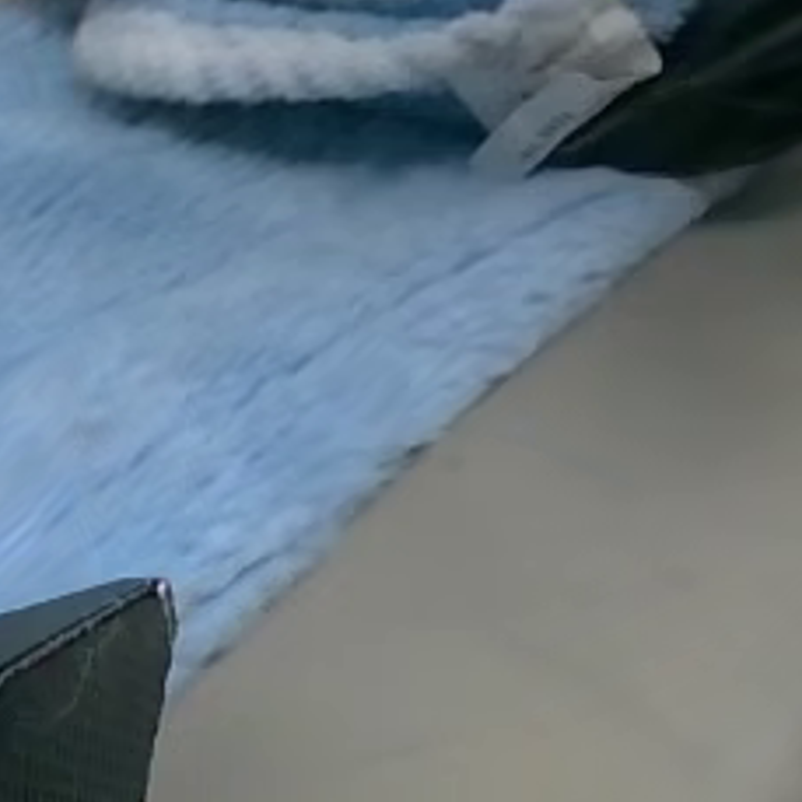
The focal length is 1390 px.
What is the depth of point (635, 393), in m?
0.164
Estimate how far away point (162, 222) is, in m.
0.172
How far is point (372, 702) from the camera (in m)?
0.131
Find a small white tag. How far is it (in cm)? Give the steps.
Location: (534, 113)
Endpoints: (492, 127), (657, 49)
Span in the image = sqrt((657 - 492)**2 + (127 - 49)**2) = 183 px
True span ~ 2.4 cm
Distance = focal length * true span / span in the image = 1390 * 2.4 / 183 = 18.2 cm
